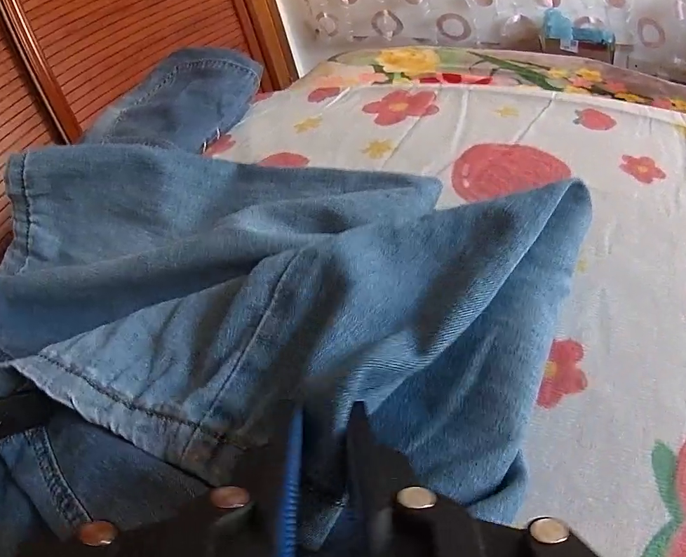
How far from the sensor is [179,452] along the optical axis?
5.25 inches

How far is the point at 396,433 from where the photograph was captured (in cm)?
12.5

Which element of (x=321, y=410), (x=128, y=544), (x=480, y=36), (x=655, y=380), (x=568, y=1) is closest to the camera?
(x=128, y=544)

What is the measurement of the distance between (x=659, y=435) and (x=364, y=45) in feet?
7.379

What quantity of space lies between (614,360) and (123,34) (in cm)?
108.3

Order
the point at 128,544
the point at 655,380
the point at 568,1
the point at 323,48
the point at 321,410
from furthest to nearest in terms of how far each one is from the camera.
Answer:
the point at 323,48 → the point at 568,1 → the point at 655,380 → the point at 321,410 → the point at 128,544

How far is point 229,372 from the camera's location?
0.485 ft

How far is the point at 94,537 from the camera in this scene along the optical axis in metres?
0.062

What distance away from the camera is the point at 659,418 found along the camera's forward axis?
13.0 cm

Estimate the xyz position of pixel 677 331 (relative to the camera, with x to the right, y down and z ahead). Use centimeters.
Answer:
(14.4, 2.0, 15.3)

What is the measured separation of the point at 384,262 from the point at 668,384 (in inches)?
4.87

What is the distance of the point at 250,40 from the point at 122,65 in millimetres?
481

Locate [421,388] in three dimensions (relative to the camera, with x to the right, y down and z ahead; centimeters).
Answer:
(2.4, 3.3, 13.3)

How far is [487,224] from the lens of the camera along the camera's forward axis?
0.533 ft

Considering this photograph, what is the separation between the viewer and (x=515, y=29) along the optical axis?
5.445 feet

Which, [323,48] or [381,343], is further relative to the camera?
[323,48]

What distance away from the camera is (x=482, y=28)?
172.3 centimetres

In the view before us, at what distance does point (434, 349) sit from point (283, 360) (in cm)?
4.9

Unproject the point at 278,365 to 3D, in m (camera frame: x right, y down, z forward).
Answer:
(-0.021, 0.028, 0.143)

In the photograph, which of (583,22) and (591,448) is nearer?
(591,448)

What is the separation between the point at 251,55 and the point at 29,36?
0.730 metres

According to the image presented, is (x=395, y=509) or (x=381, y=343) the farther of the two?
(x=381, y=343)

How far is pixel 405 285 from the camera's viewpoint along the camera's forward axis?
0.500ft
